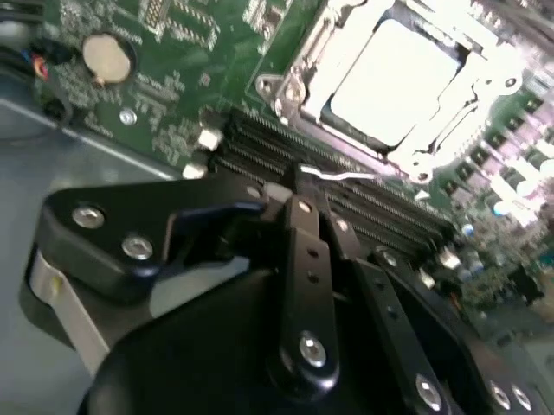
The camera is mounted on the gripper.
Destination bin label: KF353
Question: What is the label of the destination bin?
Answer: The destination bin is labelled KF353.

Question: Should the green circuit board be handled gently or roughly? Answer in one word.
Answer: Gently

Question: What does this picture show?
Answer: A black robotic gripper is reaching over a green computer circuit board with a processor socket, memory slots and a round battery.

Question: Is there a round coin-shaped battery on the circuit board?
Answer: Yes, there is a round battery on the green board.

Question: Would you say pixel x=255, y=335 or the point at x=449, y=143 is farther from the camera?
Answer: the point at x=449, y=143

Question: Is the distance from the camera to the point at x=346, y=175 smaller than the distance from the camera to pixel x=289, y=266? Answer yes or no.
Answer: no

